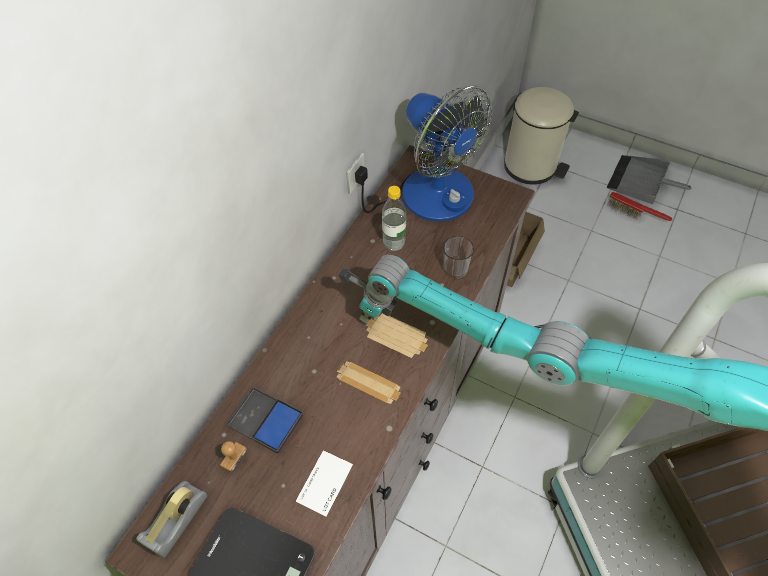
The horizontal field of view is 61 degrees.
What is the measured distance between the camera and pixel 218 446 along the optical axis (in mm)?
1488

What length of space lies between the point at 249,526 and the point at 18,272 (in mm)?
755

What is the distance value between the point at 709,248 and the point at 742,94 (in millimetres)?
648

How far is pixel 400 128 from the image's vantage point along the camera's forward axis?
194.6 centimetres

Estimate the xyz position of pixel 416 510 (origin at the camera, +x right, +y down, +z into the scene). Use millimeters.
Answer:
(110, 752, 2185)

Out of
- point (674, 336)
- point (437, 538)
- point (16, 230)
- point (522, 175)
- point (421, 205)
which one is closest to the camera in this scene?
point (16, 230)

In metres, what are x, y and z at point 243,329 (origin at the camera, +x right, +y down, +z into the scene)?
(-0.334, 0.099, 1.536)

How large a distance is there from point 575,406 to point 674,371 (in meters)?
1.29

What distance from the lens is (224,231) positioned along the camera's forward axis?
1.29 meters

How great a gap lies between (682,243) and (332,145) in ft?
6.20

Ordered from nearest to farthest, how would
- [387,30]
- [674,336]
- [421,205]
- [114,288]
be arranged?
[114,288] < [674,336] < [387,30] < [421,205]

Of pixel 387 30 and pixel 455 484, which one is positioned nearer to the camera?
pixel 387 30

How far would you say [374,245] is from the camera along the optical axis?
5.943 ft

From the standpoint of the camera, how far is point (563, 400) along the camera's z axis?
7.885ft

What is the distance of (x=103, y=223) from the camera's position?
0.98m

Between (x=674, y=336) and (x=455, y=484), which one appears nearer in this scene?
(x=674, y=336)

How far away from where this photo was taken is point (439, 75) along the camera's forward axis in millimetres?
2073

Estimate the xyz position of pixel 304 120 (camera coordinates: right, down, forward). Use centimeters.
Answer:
(-17.2, -36.3, 140.3)

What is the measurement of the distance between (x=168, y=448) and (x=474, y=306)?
74.4 centimetres

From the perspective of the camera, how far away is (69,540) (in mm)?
1230

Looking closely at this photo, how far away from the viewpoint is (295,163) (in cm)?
144.3

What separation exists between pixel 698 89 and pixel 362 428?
87.31 inches
